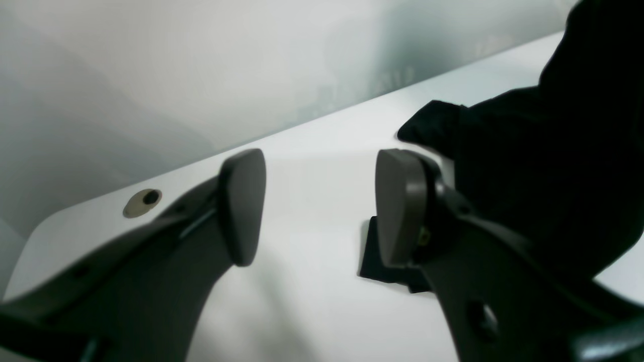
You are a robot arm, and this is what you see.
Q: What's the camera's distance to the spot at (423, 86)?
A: 20.9in
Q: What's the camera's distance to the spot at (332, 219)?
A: 13.5in
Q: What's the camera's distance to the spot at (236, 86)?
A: 21.9in
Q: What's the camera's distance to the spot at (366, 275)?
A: 11.0in
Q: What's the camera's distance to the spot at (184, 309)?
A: 2.9in
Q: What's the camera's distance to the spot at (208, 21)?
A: 19.2in
